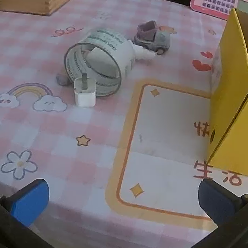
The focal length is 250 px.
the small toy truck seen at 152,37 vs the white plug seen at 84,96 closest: the white plug
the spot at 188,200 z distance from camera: 0.257 meters
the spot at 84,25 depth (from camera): 0.479 meters
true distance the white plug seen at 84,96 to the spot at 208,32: 0.361 meters
